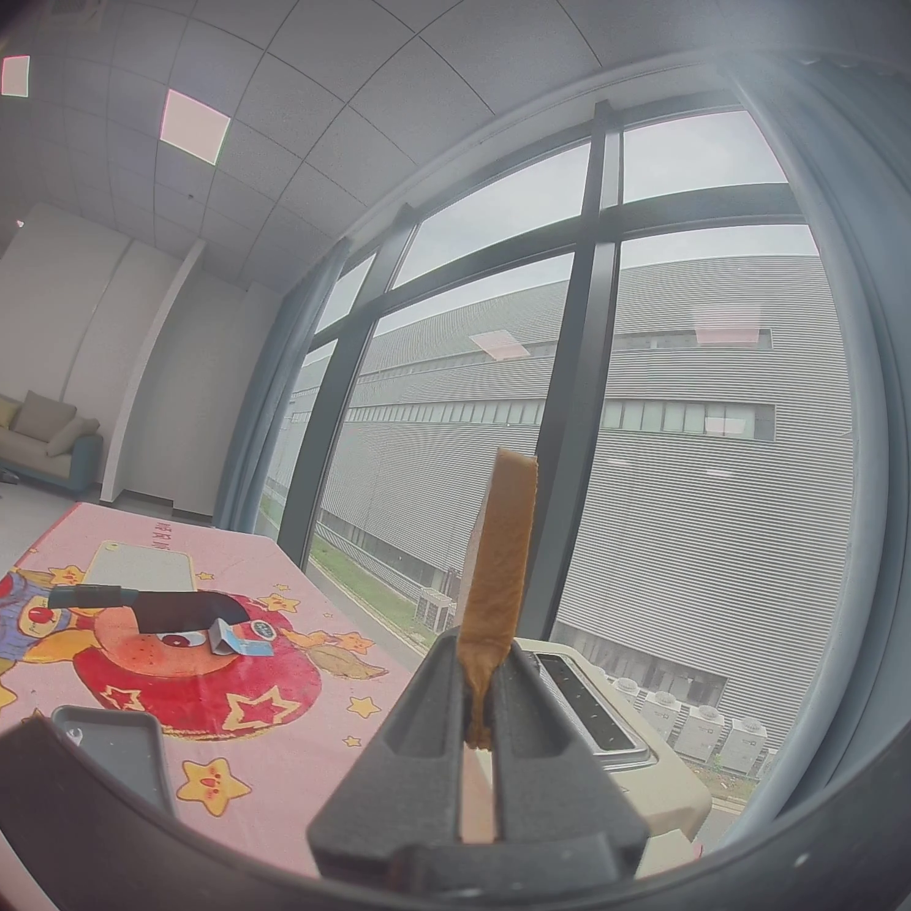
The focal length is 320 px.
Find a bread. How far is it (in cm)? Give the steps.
Location: (497, 578)
Edges: (467, 594), (521, 605)
Span in pixels = sqrt((521 - 467)**2 + (605 - 594)**2) = 55 px
Physical span ~ 1.4 cm
Distance from the camera = focal length * physical span / span in pixels = 320 * 1.4 / 55 = 8.1 cm
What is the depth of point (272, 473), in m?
2.095
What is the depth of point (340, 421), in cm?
172.3
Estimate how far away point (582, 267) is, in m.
0.743
